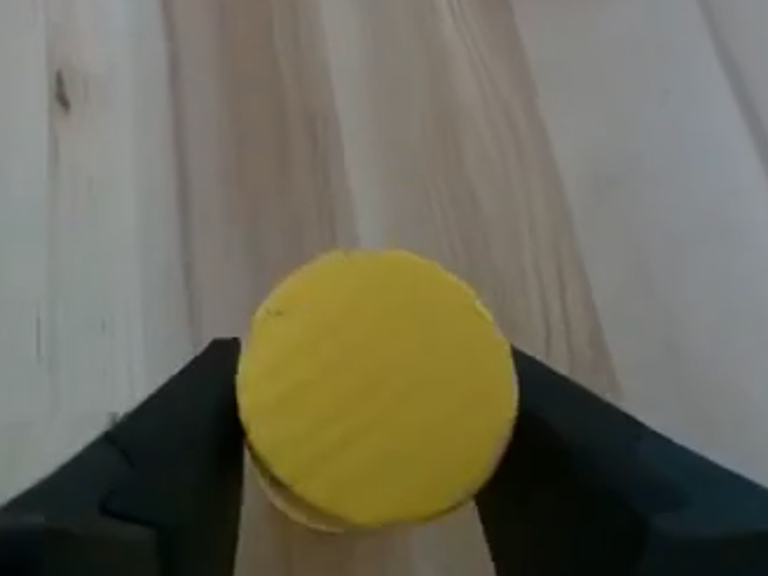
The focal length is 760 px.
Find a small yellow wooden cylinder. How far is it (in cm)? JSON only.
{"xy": [375, 387], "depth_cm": 8.0}
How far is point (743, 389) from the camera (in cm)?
14.2
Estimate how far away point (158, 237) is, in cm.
15.2
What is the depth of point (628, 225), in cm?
15.4
